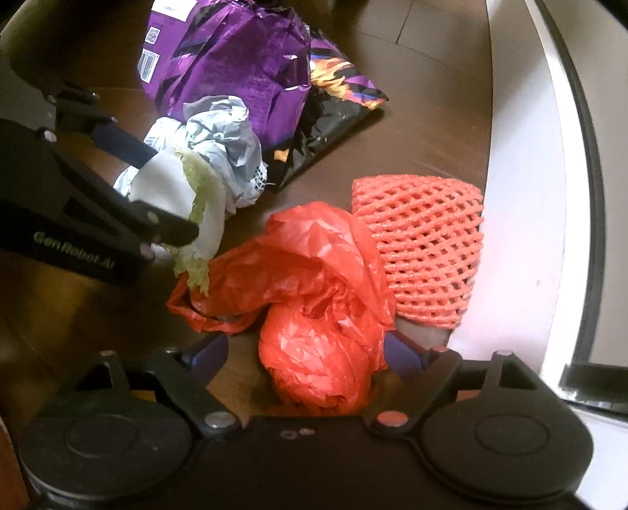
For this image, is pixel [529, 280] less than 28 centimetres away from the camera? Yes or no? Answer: yes
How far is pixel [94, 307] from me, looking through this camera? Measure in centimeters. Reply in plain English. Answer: The camera is 21 centimetres from pixel [94, 307].
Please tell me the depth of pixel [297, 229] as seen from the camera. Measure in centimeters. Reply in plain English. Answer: Pixel [297, 229] sits about 16 centimetres away.
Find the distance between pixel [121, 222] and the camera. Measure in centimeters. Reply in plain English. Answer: 10 centimetres.
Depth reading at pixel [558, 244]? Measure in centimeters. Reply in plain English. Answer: Roughly 10 centimetres.
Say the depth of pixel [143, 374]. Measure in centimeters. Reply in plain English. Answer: Close to 7 centimetres.
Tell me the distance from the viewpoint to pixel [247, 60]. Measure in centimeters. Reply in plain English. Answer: About 16 centimetres.
